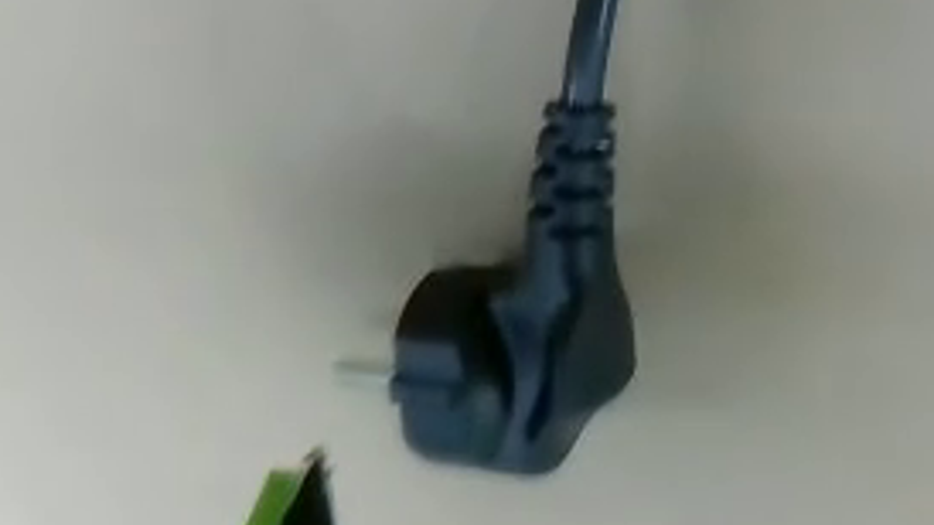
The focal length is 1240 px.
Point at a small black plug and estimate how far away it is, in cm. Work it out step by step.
Position in the image: (513, 349)
Edges: (417, 288), (622, 288)
Apparent size = 622 - 417 = 205 px
True size ~ 3.5 cm
Distance = focal length * true size / apparent size = 1240 * 3.5 / 205 = 21.2 cm
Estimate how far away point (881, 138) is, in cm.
21.4
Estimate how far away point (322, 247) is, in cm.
23.4
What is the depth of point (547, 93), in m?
0.219
